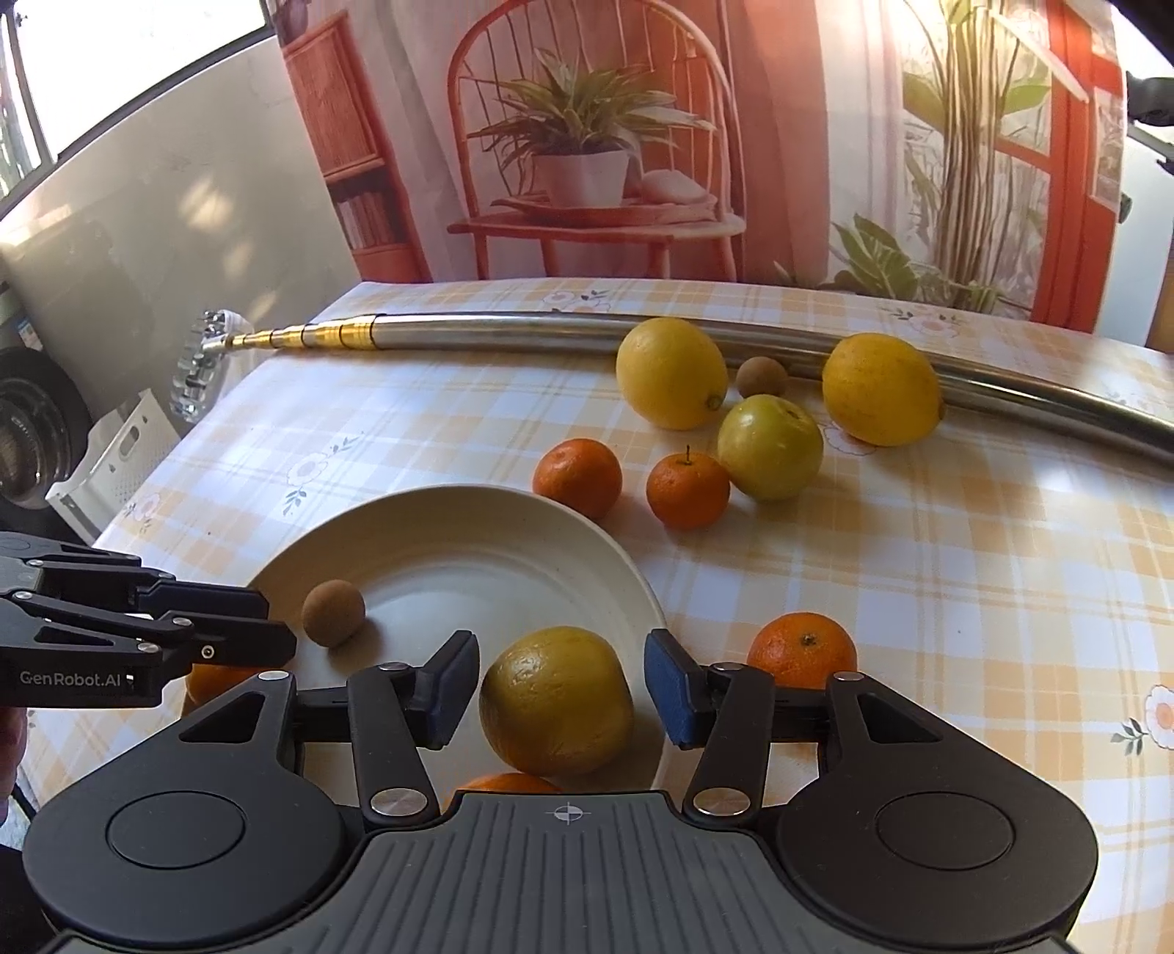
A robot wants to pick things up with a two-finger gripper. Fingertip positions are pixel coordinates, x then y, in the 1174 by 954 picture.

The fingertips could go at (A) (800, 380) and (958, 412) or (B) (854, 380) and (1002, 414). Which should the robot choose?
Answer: A

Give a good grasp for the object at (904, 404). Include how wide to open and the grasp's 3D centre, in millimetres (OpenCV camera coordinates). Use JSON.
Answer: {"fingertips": [[801, 380], [961, 429]], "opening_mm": 89, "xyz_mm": [159, -55, 237]}

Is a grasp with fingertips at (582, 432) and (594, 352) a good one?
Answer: No

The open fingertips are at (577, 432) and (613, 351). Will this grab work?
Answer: No

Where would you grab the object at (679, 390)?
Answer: [[610, 381], [740, 393]]

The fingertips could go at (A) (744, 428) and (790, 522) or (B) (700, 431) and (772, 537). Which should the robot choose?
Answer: A

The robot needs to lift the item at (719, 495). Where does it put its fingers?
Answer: [[714, 440], [756, 520]]

